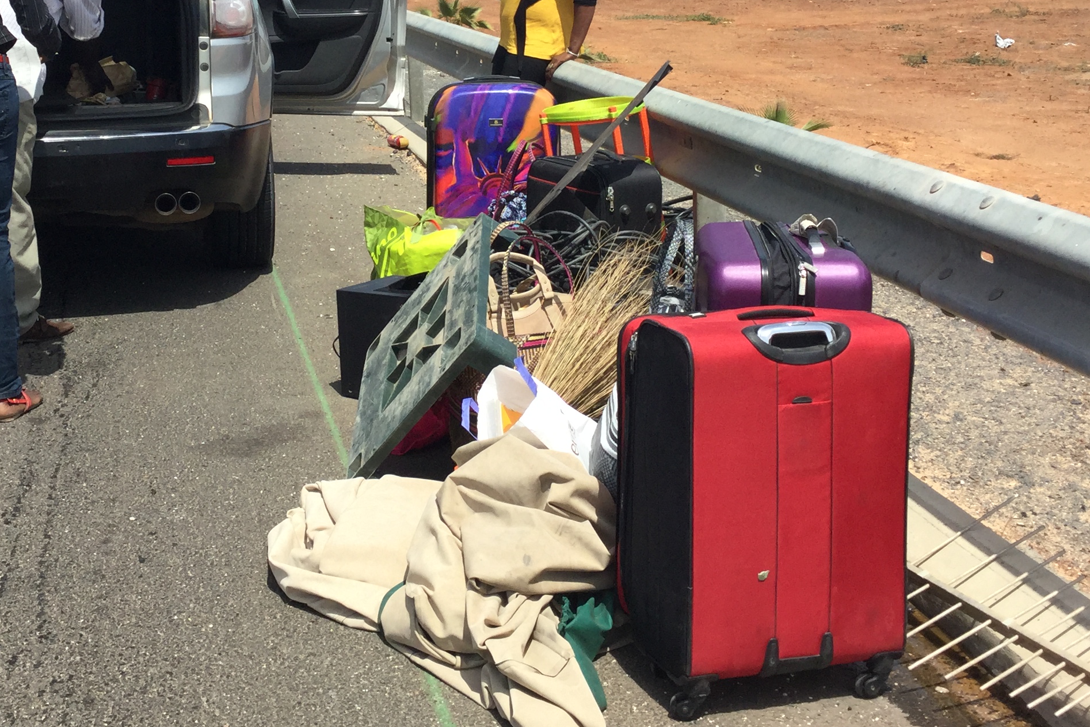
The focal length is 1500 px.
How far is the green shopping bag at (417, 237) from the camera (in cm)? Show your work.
Opposite edges: (364, 216), (471, 220)
Actual size ≈ 37.9 cm
Apparent size = √((471 - 364)² + (220 - 216)²) = 107 px
Distance = focal length · actual size / apparent size = 1500 · 37.9 / 107 = 531.3 cm
